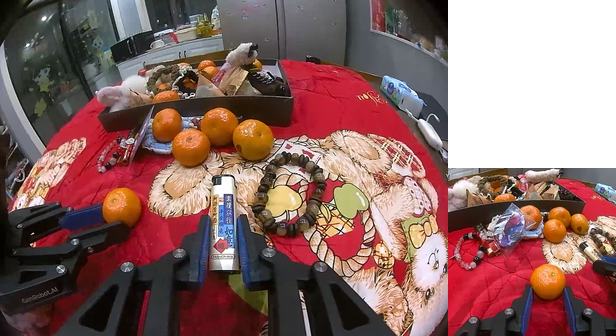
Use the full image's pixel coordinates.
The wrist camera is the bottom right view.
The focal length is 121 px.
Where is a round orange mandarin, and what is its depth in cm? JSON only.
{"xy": [548, 281], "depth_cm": 11.4}
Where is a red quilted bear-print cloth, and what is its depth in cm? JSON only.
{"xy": [448, 280], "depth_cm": 10.9}
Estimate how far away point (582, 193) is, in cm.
42.0
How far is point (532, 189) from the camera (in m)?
0.211
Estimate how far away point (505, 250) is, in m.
0.154
